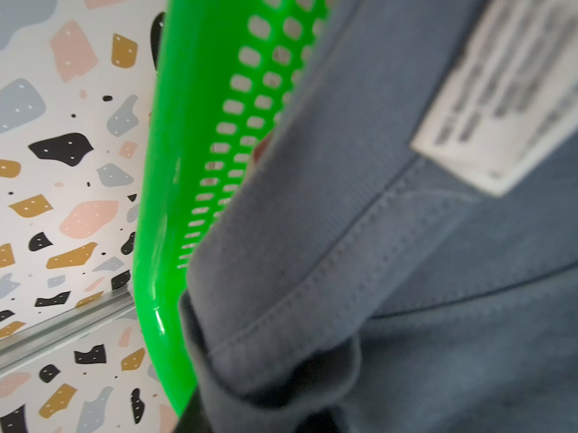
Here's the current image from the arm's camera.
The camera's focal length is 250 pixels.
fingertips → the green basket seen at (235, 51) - 4 inches.
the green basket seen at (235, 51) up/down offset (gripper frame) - 4 inches up.
